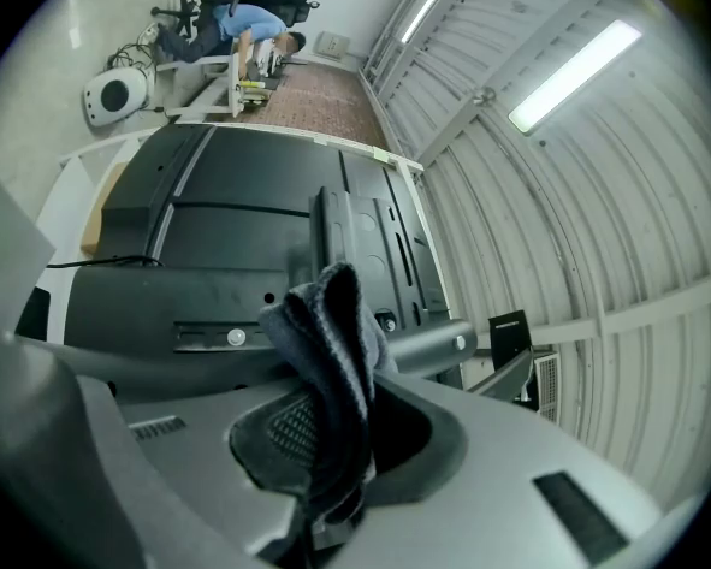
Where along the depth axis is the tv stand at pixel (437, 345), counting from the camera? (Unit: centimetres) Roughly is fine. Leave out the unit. 15
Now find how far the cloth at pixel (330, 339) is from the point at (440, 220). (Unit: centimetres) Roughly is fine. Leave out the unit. 220
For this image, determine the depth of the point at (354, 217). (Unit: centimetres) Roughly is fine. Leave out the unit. 23
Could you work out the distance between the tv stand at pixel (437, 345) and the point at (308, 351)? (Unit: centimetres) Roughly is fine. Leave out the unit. 12
